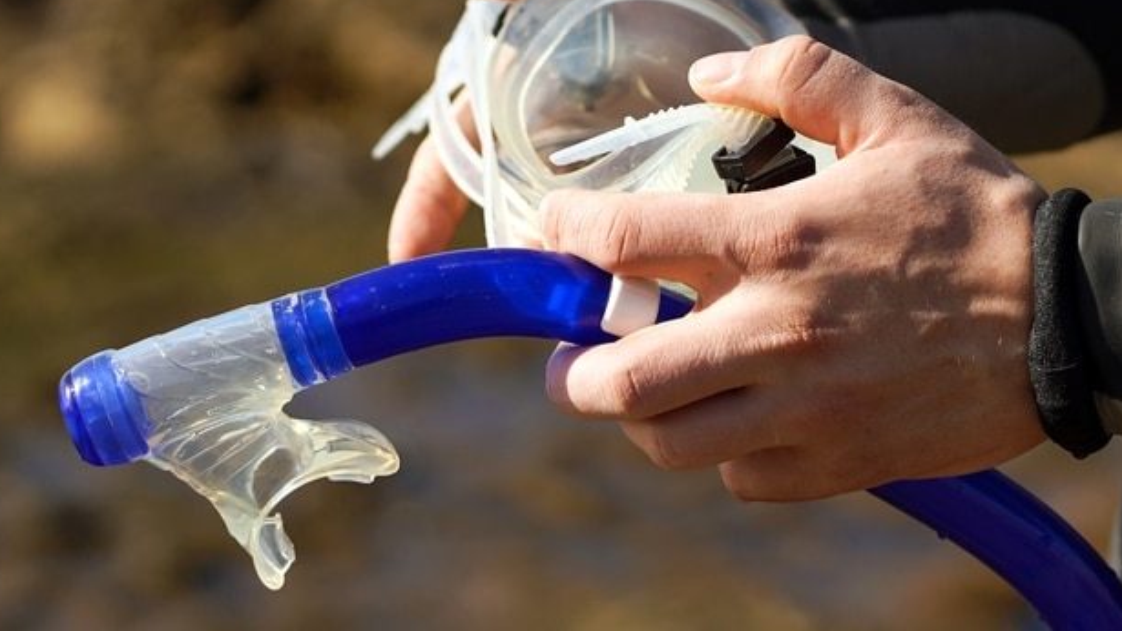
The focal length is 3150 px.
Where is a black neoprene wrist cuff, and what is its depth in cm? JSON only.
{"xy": [1060, 329], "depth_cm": 80.3}
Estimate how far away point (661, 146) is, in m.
0.876
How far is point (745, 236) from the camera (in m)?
0.793
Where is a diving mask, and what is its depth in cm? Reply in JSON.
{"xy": [595, 84], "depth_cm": 96.8}
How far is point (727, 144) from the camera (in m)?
0.848
